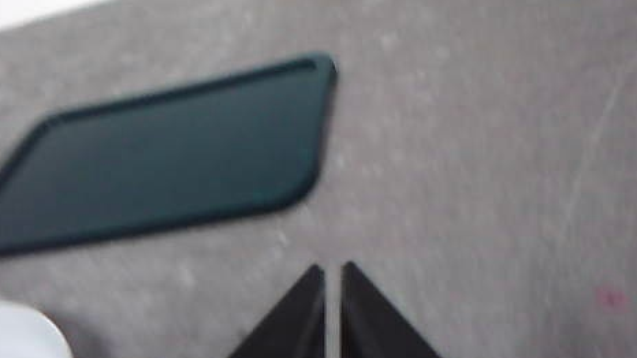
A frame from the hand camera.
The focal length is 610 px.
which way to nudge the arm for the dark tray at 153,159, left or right left
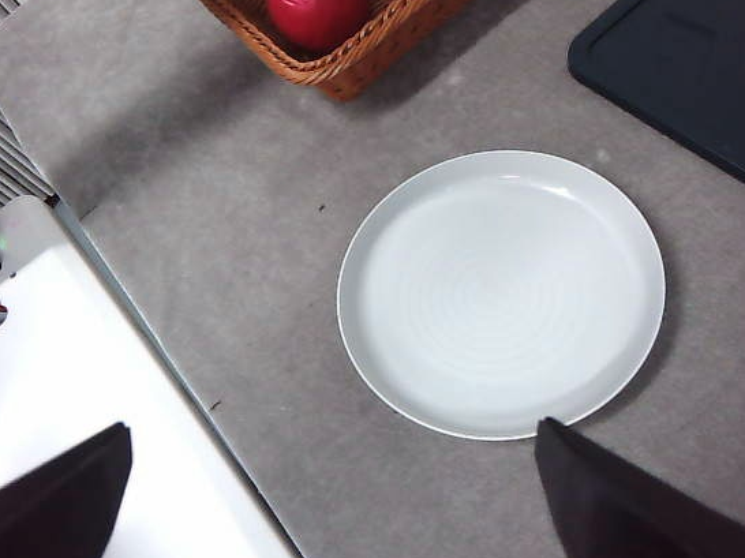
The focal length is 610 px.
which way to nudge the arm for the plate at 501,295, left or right right
